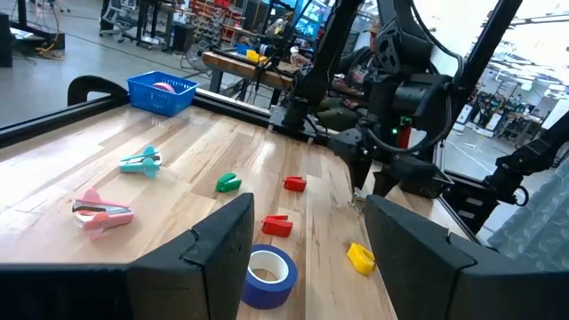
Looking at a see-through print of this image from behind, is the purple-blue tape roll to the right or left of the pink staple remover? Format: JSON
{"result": "left"}
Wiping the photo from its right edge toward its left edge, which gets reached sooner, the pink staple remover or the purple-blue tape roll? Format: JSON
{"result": "the purple-blue tape roll"}
